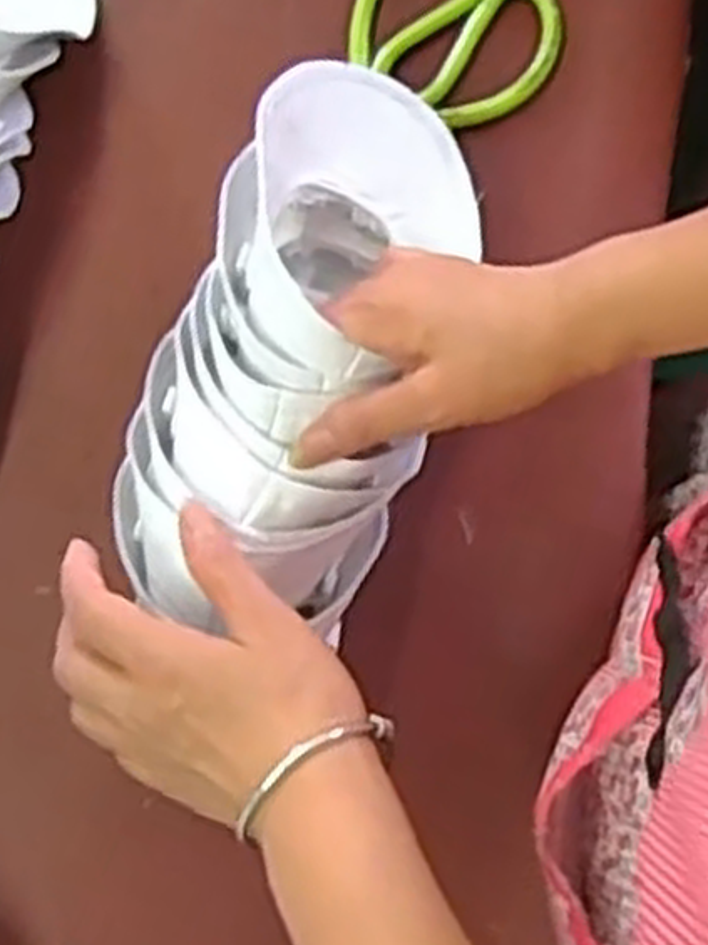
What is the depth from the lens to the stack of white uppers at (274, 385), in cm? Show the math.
Edge pixels: (410, 89), (192, 628)
Actual size across the line of sight ≈ 25.7 cm
Size in the image = sqrt((410 - 192)^2 + (628 - 89)^2) = 581 px
Focal length ≈ 1330 px
Depth = focal length * actual size / size in the image = 1330 * 25.7 / 581 = 58.8 cm
